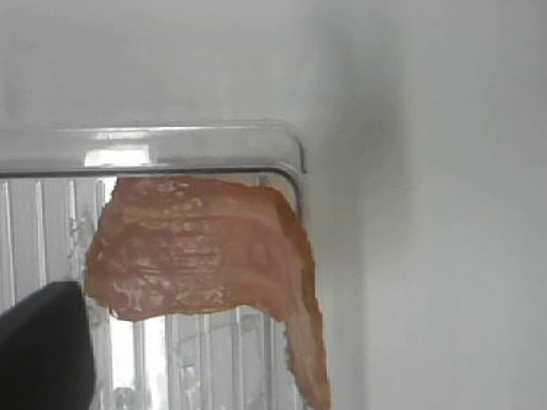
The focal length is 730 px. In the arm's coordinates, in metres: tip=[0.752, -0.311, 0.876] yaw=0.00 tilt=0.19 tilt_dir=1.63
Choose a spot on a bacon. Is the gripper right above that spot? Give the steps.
Bacon: pixel (181, 244)
Spot straight below the gripper: (354, 154)
Gap right in the image ≈ -0.058 m
Gap up in the image ≈ -0.029 m
Image right, in the arm's axes = (cos(yaw), sin(yaw)) = (cos(0.00), sin(0.00)) = (1.000, 0.000)
Image up, in the arm's axes = (-sin(yaw), cos(yaw)) = (0.000, 1.000)
Move = gap right × image right + gap up × image up = -0.058 × (1.000, 0.000) + (-0.029) × (0.000, 1.000) = (-0.058, -0.029) m
Target = tip + move = (0.752, -0.311) + (-0.058, -0.029) = (0.694, -0.340) m
Distance to move = √((-0.058)² + (-0.029)²) = 0.065 m
Lined up (within 0.02 m)? 0.065 ≥ 0.02, so no
